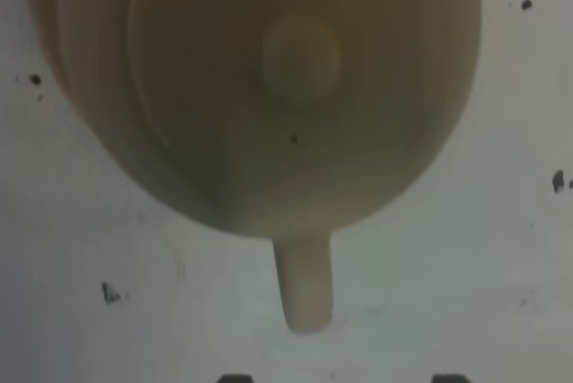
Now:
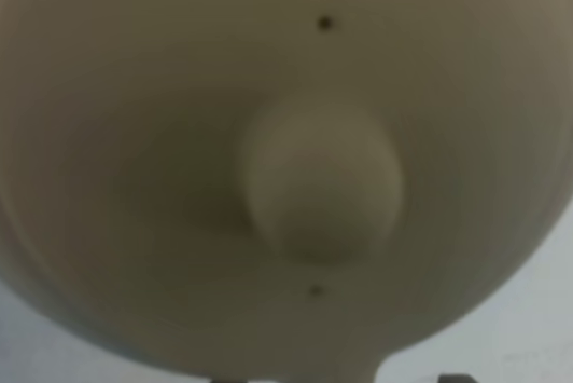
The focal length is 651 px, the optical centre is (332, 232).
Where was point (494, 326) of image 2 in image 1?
[429, 268]
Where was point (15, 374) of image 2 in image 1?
[54, 260]
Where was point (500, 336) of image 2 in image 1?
[433, 278]
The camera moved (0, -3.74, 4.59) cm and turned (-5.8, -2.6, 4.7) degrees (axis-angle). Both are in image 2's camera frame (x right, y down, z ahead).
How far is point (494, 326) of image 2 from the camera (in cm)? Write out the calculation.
Match in image 1: (429, 268)
Lens distortion: small
With the camera's turn undone = (429, 268) rotated by (5.8, 2.6, -4.7) degrees = (459, 193)
Shift in y = 193 - 326 = -133 px
Pixels from centre = 193 - 232 = -39 px
Depth = (focal length · move down - pixels from centre · move ahead) / shift = (651 · (-3.74) - (-39) · 4.59) / (-133) = (-2434.74 - (-179.01)) / (-133) = -2255.73 / (-133) = 17.0 cm
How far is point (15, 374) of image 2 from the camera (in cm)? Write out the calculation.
Match in image 1: (54, 260)
Lens distortion: small
With the camera's turn undone = (54, 260) rotated by (5.8, 2.6, -4.7) degrees = (89, 215)
Shift in y = 215 - 374 = -159 px
Pixels from centre = 215 - 232 = -17 px
Depth = (focal length · move down - pixels from centre · move ahead) / shift = (651 · (-3.74) - (-17) · 4.59) / (-159) = (-2434.74 - (-78.03)) / (-159) = -2356.71 / (-159) = 14.8 cm
